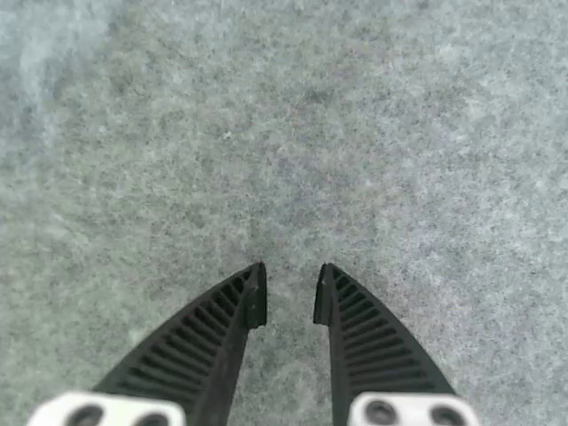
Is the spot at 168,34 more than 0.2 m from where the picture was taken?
no
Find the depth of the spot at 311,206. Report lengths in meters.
0.140 m from the camera.
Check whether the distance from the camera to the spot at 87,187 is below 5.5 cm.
no
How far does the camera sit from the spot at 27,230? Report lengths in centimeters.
I'd say 12.5 cm.
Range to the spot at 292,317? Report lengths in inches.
I'd say 5.3 in.
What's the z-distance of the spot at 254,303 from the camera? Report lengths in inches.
Maybe 4.5 in.
